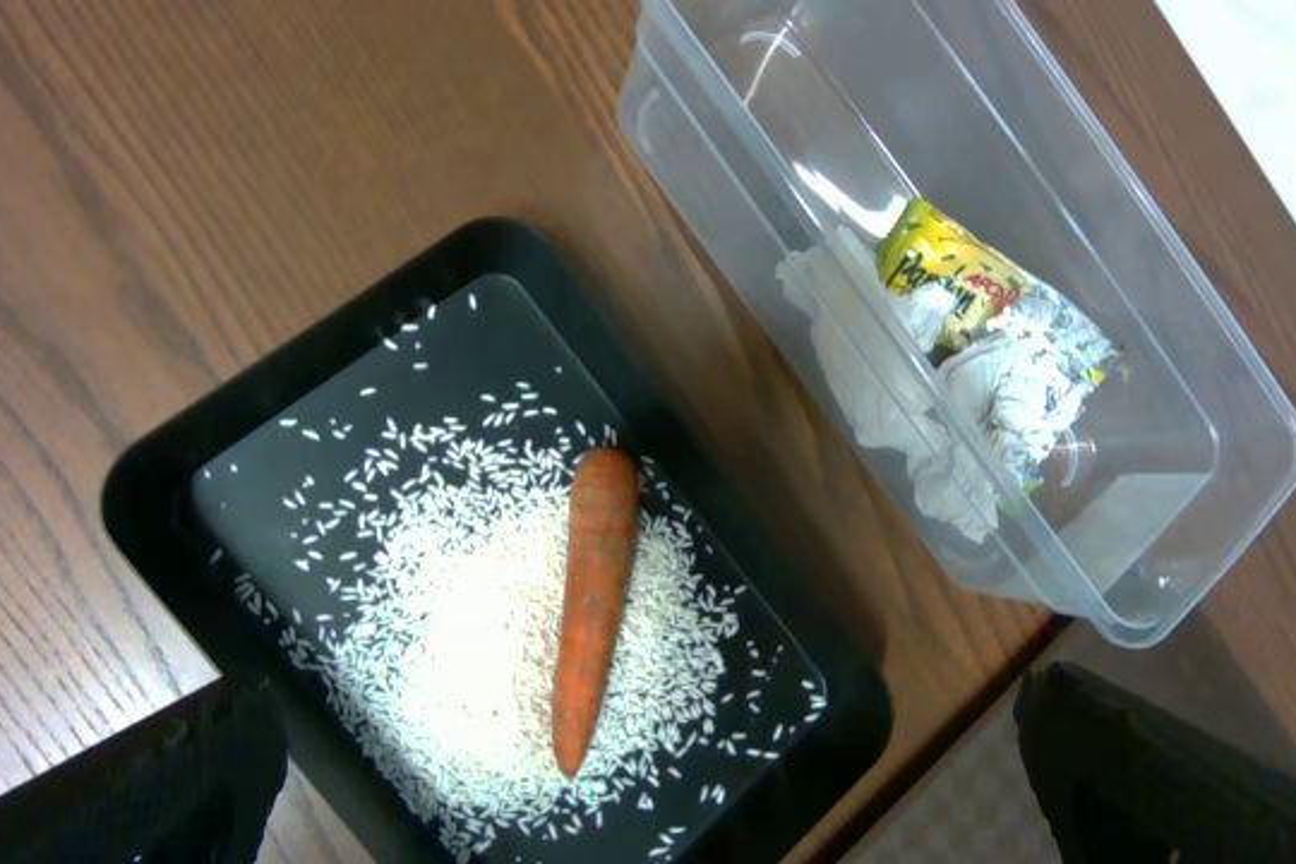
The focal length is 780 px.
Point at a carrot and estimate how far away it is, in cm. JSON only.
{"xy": [606, 483], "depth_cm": 31.4}
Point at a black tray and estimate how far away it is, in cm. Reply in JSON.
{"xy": [536, 339], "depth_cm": 33.9}
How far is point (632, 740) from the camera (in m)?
0.33
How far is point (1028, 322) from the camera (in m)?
0.35
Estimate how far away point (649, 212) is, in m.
0.36
